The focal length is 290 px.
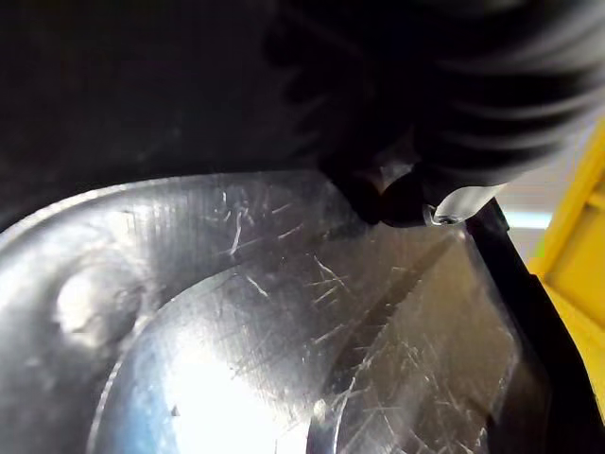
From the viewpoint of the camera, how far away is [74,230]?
73 millimetres

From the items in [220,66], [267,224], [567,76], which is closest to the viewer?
[567,76]

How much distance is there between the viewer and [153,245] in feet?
0.258

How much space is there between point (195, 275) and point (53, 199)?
0.128 ft

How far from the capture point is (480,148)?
6.0 centimetres

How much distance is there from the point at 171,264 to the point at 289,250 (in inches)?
1.35

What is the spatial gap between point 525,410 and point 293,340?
104 mm

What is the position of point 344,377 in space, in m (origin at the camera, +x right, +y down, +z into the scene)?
(0.011, 0.043, 0.087)

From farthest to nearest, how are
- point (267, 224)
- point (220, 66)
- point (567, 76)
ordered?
1. point (267, 224)
2. point (220, 66)
3. point (567, 76)

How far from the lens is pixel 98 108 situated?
2.56 inches

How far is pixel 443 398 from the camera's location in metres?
0.099

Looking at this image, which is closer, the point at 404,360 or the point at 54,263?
the point at 54,263

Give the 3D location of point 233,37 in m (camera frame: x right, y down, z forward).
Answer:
(-0.017, -0.044, 0.064)

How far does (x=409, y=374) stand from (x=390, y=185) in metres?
0.066

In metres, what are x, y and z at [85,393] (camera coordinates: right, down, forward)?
(-0.058, 0.041, 0.074)

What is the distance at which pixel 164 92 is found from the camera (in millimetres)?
67

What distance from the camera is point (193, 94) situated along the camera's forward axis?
6.9 cm

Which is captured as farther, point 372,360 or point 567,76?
point 372,360

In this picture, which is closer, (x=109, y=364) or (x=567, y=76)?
(x=567, y=76)

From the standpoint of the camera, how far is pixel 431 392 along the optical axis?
3.84 inches

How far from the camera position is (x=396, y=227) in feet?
0.356

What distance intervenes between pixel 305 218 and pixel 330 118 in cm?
3.5
